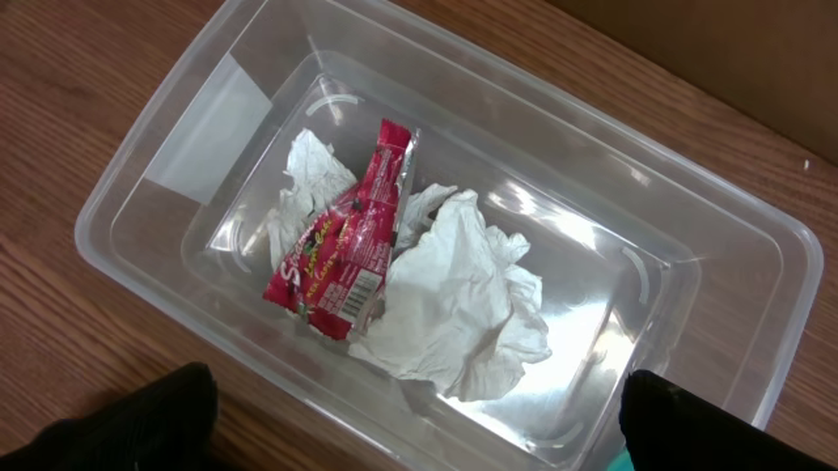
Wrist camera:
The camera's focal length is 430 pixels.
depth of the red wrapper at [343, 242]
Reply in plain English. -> The red wrapper at [343, 242] appears at a camera distance of 26.7cm.
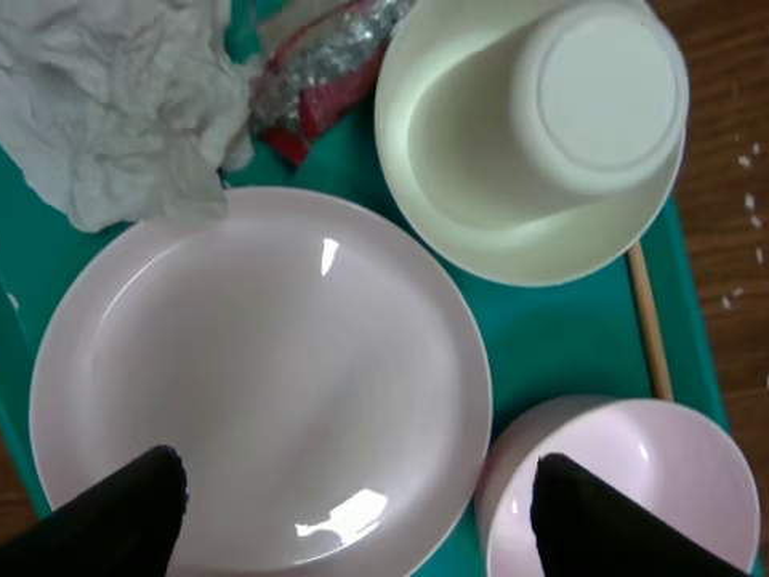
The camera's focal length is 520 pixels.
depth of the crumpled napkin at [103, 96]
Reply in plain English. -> The crumpled napkin appears at a camera distance of 16.9cm.
